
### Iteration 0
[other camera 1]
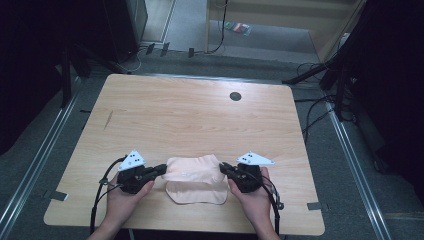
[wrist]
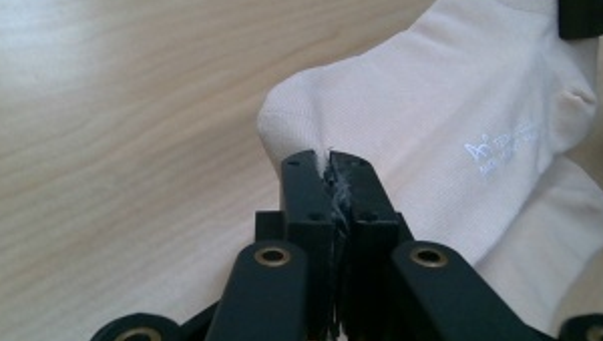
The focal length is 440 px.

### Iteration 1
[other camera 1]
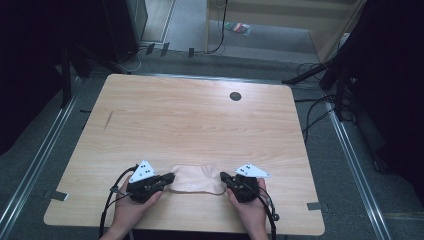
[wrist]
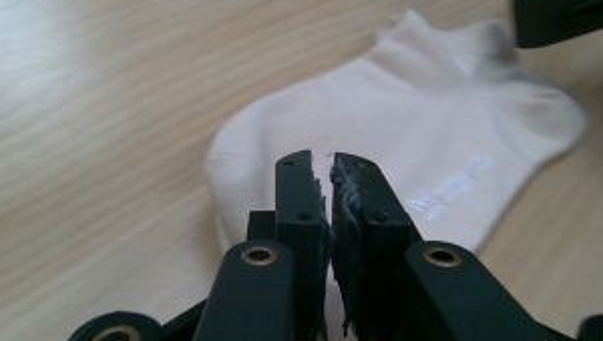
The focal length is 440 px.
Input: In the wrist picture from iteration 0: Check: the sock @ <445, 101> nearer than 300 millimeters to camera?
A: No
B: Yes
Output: B
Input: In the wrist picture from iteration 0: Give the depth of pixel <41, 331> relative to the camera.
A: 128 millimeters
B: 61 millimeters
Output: A
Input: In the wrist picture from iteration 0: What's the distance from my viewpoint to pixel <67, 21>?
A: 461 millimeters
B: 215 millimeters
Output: B
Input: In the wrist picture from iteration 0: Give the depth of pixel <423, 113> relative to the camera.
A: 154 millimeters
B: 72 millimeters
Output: A
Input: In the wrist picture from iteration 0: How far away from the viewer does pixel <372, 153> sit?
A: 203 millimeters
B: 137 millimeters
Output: B
